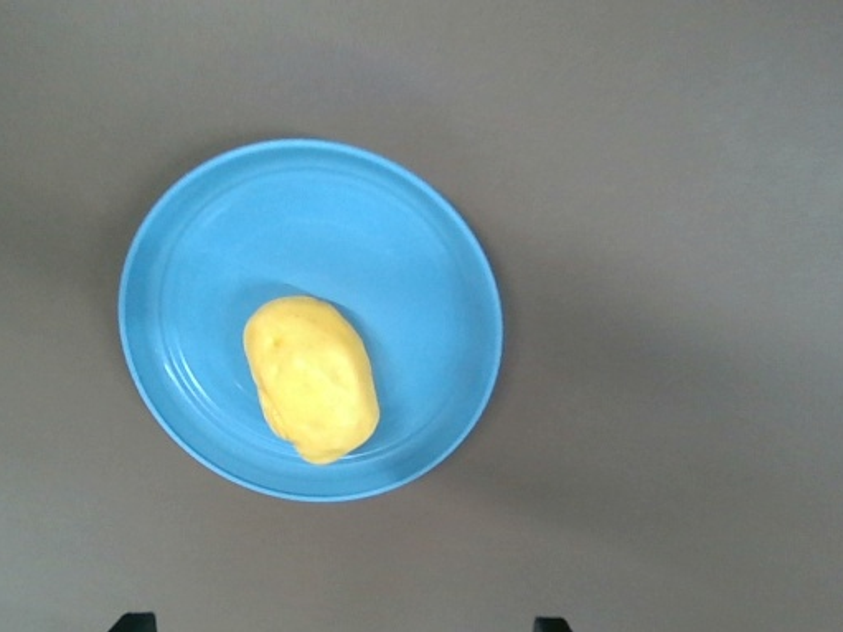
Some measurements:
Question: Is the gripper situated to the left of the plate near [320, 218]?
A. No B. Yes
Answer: A. No

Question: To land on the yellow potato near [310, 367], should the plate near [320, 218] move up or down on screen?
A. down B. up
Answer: A. down

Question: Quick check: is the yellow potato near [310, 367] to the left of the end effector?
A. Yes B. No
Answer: A. Yes

